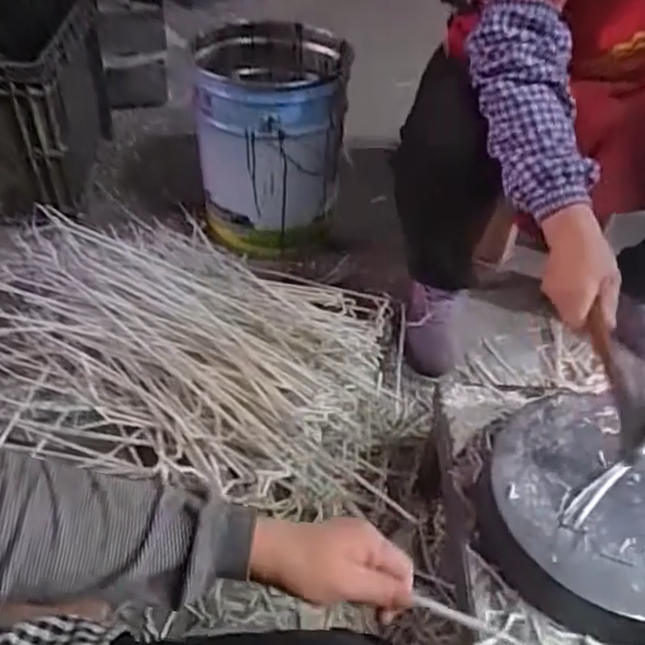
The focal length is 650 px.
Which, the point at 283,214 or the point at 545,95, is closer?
the point at 545,95

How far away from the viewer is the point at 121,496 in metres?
0.461

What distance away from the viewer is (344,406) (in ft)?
2.891

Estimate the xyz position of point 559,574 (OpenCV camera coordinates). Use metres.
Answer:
(0.217, 0.231, 0.593)

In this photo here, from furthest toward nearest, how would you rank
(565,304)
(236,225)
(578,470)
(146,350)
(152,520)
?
1. (236,225)
2. (146,350)
3. (565,304)
4. (578,470)
5. (152,520)

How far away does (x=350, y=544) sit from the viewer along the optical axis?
487 mm

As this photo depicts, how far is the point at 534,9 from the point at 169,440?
27.47 inches

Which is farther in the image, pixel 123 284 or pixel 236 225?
pixel 236 225

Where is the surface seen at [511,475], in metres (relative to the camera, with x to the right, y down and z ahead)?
(0.192, 0.156, 0.659)

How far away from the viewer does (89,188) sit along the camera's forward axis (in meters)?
1.365

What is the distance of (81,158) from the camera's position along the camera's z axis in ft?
4.407

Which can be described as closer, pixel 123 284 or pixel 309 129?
pixel 123 284

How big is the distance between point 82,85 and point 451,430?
1.015 metres

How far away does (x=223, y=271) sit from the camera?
1143 millimetres

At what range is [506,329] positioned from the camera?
1.200m

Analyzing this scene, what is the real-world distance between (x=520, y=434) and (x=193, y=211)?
892 mm

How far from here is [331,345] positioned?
3.232 feet

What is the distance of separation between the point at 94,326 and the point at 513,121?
632 millimetres

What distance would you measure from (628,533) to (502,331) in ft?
2.007

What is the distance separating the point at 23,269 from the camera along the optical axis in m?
1.023

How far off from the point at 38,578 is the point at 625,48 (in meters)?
0.934

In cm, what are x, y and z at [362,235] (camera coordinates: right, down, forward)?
(9.2, -20.2, 151.7)

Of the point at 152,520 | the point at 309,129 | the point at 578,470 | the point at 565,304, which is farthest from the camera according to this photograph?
the point at 309,129
